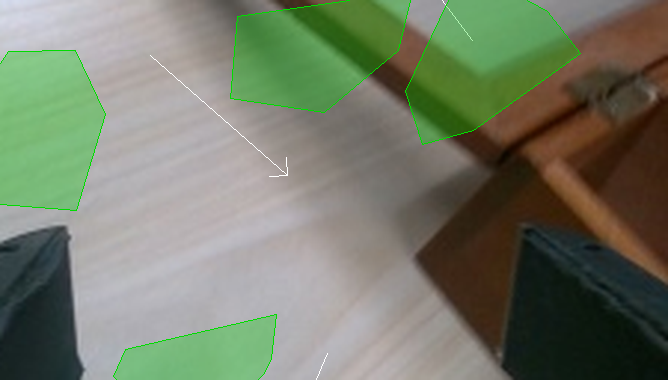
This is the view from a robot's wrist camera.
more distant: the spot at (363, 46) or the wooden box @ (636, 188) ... The wooden box @ (636, 188).
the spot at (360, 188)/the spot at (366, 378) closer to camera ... The spot at (366, 378).
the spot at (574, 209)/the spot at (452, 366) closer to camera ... The spot at (574, 209).
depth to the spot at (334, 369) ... 160 millimetres.
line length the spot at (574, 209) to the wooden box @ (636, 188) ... 74 millimetres.
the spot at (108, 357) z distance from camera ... 140 millimetres.
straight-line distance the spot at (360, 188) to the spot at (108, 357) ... 90 millimetres.
